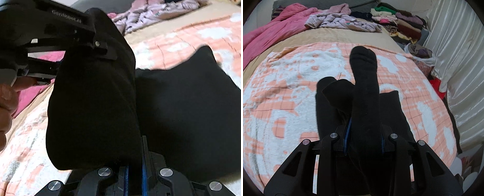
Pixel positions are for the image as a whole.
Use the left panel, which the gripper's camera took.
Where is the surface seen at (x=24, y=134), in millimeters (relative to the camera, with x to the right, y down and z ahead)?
(-310, 112, 437)

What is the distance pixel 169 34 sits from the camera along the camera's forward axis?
55.5cm

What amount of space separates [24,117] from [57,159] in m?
0.703

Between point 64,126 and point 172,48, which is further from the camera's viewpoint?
point 172,48

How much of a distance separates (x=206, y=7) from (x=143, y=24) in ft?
1.298

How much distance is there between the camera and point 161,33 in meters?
0.632

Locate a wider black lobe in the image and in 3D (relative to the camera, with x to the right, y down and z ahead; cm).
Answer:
(201,112), at (9.3, 1.7, 16.7)

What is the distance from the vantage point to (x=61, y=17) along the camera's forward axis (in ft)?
0.303

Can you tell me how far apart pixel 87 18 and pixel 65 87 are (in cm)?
5.2

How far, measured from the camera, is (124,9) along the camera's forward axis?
1779 millimetres

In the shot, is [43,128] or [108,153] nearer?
[108,153]

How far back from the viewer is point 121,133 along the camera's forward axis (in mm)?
105

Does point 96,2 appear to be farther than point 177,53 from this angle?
Yes

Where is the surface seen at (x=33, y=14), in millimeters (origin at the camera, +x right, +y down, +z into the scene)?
(-55, -51, 79)

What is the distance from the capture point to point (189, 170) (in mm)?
127

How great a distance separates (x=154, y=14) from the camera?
2.794ft

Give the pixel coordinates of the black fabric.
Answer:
[94,107]

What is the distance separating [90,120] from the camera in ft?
0.341

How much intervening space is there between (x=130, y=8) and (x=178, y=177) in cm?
202.5
